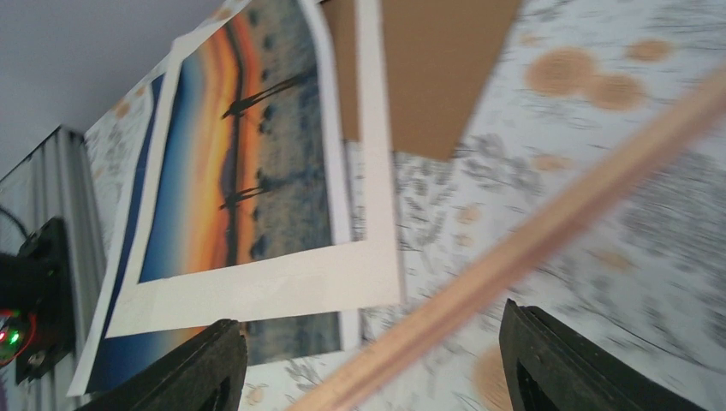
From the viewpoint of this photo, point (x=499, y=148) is 10.5 inches away.
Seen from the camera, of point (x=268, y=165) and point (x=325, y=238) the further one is point (x=268, y=165).
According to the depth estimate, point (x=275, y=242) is 12.5 inches from the camera.
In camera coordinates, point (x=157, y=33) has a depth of 22.2 inches.
